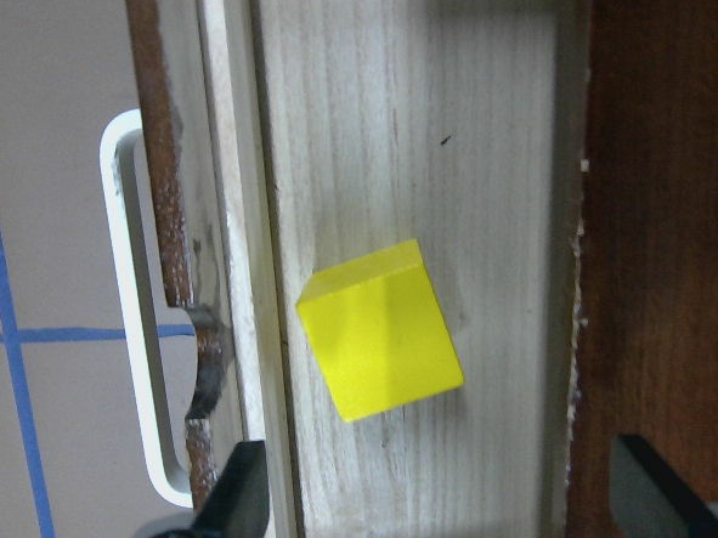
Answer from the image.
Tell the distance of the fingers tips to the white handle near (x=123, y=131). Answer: About 155 millimeters
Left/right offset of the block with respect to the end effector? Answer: Left 21 millimeters
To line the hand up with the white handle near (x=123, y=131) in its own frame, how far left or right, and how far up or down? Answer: Left 110 millimeters and up 94 millimeters
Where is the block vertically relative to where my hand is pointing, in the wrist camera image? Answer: Up 31 millimeters
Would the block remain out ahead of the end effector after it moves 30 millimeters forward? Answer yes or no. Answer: Yes
